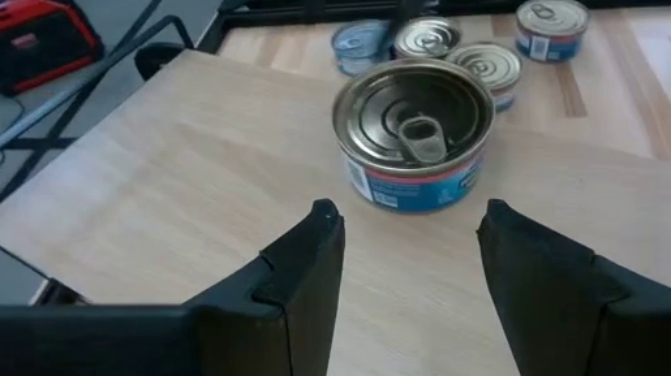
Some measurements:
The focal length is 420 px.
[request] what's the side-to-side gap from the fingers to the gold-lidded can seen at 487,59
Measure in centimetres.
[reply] right 12 centimetres
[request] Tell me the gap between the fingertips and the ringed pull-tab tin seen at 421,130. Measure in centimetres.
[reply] roughly 10 centimetres
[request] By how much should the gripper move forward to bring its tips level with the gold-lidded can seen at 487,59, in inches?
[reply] roughly 16 inches
